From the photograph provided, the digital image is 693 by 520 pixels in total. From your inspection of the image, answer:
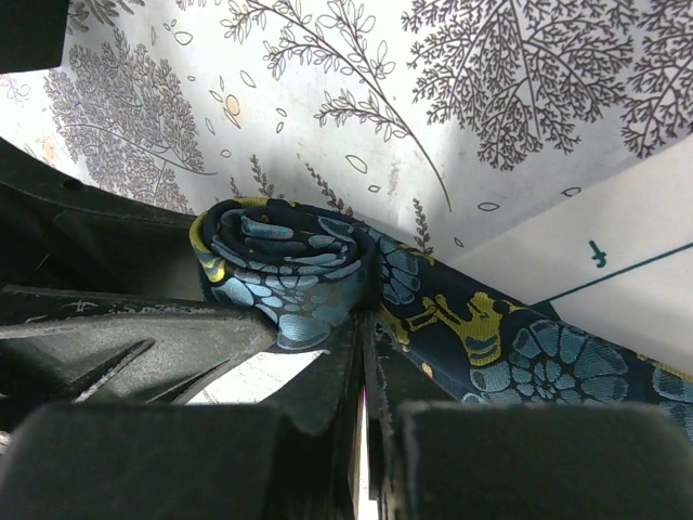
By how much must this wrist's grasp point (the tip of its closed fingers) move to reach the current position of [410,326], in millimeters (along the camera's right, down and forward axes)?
(13, 0, -11)

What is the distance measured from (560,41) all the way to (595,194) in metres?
0.03

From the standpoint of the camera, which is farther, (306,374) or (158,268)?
(158,268)

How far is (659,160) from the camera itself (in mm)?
88

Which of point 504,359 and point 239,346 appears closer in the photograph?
point 504,359

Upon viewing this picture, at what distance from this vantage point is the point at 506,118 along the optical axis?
10.7 cm

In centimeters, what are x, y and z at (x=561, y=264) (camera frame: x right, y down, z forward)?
(5.2, 0.1, 11.1)

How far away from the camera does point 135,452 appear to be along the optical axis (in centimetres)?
3.3

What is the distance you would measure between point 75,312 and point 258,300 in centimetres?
5.0

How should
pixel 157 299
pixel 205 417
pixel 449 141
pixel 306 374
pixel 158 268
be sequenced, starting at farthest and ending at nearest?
pixel 158 268 → pixel 157 299 → pixel 449 141 → pixel 306 374 → pixel 205 417

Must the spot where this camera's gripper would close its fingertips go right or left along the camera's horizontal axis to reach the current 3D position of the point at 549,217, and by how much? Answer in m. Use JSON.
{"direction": "right", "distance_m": 0.042}

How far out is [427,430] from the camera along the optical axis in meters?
0.03

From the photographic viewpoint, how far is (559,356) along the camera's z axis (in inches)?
4.34

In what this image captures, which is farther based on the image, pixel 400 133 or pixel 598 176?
pixel 400 133

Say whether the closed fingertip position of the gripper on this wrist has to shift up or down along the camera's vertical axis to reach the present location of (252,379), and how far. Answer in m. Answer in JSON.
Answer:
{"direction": "down", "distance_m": 0.044}

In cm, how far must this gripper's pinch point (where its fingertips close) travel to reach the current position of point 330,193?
4.4

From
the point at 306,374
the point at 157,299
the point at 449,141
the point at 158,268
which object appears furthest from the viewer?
the point at 158,268

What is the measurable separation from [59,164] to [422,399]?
32.2 centimetres

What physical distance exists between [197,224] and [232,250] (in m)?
0.02

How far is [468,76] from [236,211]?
78mm

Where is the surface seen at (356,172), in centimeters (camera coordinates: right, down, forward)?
(0.3, -2.7, 14.5)

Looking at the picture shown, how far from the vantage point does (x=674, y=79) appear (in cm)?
8.4

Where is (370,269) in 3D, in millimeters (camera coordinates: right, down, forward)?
(7, 3, 138)

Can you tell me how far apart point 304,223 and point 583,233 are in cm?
7.8

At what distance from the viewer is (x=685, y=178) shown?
0.285 feet

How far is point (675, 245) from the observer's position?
93mm

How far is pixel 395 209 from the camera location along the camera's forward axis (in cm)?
14.1
